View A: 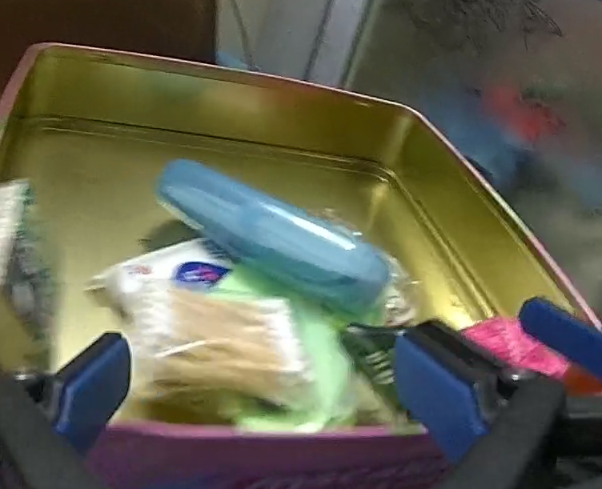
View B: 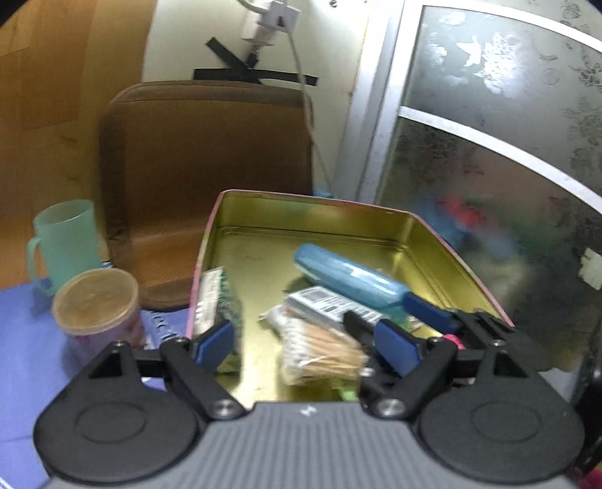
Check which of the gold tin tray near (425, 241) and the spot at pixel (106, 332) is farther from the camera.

The gold tin tray near (425, 241).

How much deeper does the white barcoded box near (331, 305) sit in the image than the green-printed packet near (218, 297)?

~4.4 centimetres.

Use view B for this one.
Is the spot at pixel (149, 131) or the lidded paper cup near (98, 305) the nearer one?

The lidded paper cup near (98, 305).

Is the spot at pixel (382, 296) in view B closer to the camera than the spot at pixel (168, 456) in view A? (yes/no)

No.

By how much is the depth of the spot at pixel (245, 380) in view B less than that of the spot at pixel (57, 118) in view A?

18.7 centimetres.

